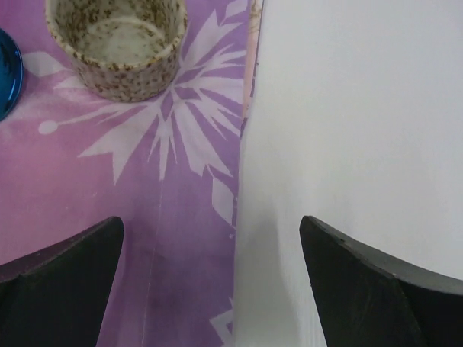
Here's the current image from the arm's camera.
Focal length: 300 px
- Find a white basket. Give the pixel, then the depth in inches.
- I can't see the white basket here.
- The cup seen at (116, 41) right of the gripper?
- No.
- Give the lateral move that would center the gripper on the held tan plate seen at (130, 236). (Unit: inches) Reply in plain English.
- I can't spot any held tan plate.
